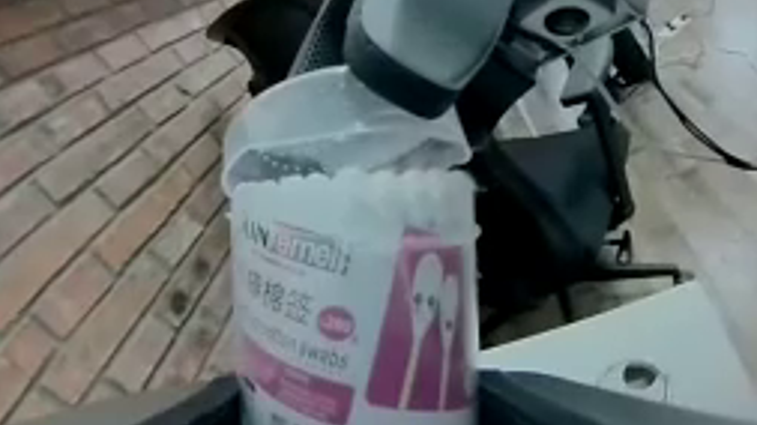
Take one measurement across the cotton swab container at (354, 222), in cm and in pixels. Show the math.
Physical size: about 4.5 cm
Edges: (238, 326), (474, 310)
Apparent size = sqrt((474 - 238)^2 + (326 - 310)^2) = 237 px
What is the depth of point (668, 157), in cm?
154.1
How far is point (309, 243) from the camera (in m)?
0.07
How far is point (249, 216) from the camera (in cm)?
8.1
